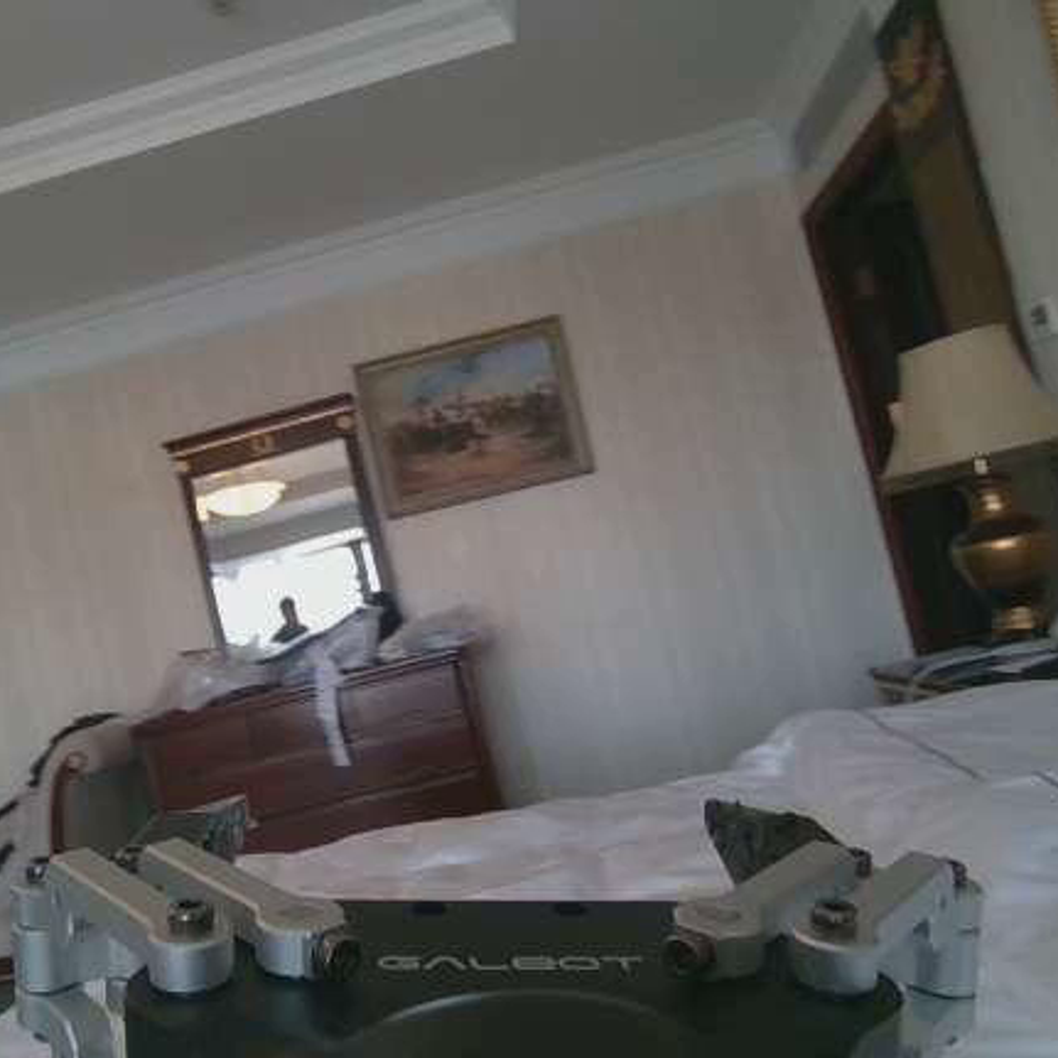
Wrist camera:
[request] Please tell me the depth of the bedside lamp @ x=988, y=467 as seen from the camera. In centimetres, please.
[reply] 220.2
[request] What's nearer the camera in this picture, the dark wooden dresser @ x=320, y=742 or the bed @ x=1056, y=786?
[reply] bed
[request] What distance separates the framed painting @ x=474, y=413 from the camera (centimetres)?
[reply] 367.1
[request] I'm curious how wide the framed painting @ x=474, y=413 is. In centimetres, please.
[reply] 82.2
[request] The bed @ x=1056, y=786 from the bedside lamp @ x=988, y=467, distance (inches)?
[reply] 61.6
